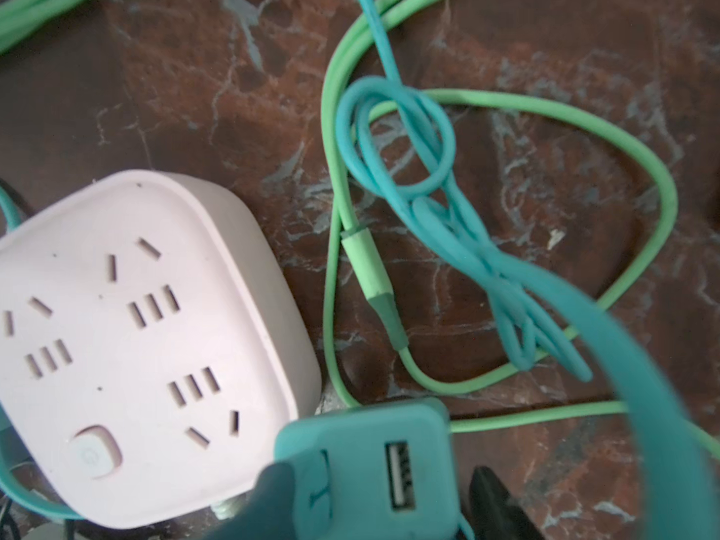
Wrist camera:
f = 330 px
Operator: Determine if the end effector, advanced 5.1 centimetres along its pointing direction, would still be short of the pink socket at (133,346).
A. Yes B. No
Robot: B
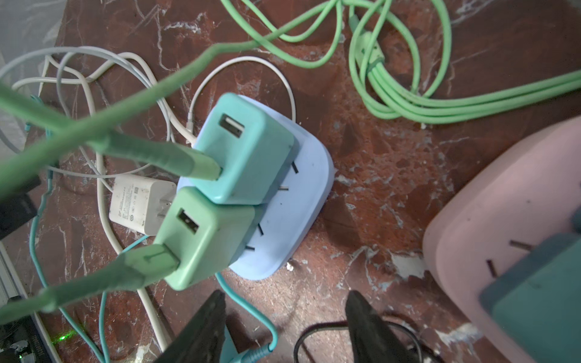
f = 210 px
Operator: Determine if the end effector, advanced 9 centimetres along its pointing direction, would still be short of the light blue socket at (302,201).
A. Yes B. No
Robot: B
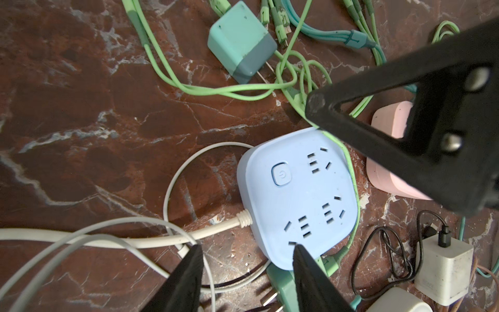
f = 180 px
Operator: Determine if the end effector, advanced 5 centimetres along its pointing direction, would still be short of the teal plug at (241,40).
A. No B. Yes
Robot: B
